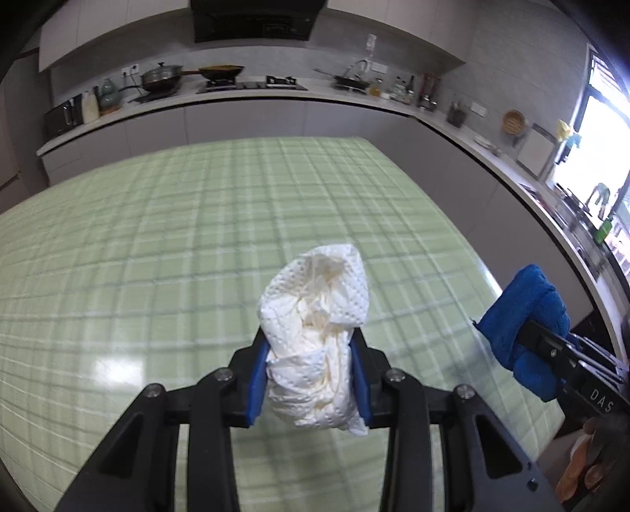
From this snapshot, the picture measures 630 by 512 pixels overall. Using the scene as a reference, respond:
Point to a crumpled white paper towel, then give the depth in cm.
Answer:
(315, 335), 10.6 cm

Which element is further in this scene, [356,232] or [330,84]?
[330,84]

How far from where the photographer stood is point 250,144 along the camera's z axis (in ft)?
1.495

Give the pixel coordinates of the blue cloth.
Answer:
[524, 315]

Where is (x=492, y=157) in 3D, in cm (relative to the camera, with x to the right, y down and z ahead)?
(120.5, -72.3, 109.3)

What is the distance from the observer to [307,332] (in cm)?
10.7

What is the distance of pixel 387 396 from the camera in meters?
0.071

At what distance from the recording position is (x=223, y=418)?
2.37 inches

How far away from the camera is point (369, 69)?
5.002 feet

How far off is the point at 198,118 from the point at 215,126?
0.426 feet

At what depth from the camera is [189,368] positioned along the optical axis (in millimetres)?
175

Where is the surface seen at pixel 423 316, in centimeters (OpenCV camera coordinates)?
(12.6, 5.2, 23.7)

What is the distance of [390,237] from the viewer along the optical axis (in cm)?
31.2

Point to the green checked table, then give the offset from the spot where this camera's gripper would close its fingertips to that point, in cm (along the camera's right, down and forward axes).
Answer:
(197, 236), offset (-13.3, -7.4, 13.9)

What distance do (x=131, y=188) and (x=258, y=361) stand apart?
41.7cm

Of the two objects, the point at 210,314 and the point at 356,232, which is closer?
the point at 210,314

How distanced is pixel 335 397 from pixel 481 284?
30.7cm

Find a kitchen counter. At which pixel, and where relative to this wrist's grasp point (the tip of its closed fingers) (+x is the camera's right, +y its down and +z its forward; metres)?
(275, 93), offset (-0.197, -1.125, 1.068)

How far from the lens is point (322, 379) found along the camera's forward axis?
0.093m

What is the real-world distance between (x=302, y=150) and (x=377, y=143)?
151.5 centimetres

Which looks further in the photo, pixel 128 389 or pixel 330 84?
pixel 330 84
